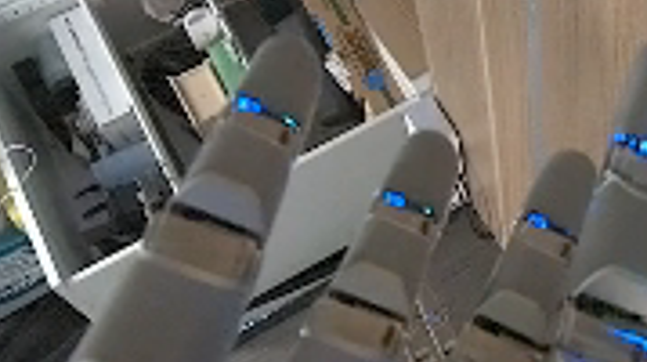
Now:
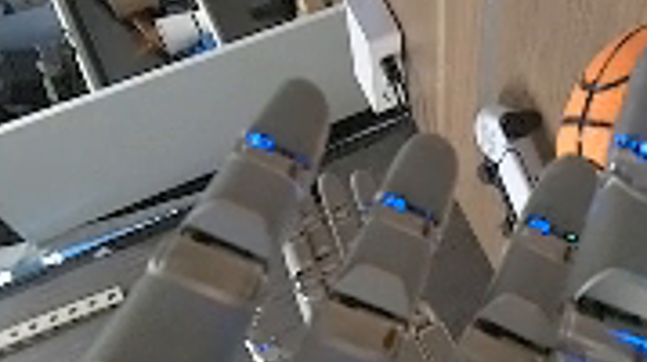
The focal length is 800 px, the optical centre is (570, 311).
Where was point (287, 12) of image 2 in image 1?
[355, 118]
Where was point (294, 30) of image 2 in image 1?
[363, 134]
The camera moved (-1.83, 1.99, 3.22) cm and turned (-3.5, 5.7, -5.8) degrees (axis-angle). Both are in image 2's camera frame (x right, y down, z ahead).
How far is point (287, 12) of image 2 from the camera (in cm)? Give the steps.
In image 1: (355, 118)
Lens distortion: small, but non-square pixels can throw off triangulation
Estimated depth ~ 200.9 cm
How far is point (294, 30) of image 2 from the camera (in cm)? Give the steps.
In image 1: (363, 134)
Lens distortion: small, but non-square pixels can throw off triangulation
Estimated depth ~ 188.3 cm
